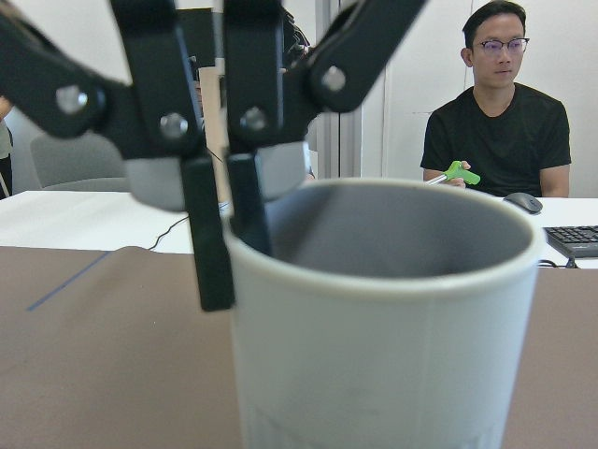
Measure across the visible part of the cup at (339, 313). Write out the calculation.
Physical span ~ 7.4 cm
Edge pixels: (232, 313), (528, 313)
Span in the image = 528 - 232 = 296 px
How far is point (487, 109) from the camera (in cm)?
146.0
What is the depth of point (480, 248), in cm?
13.3
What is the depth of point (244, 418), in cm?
11.8
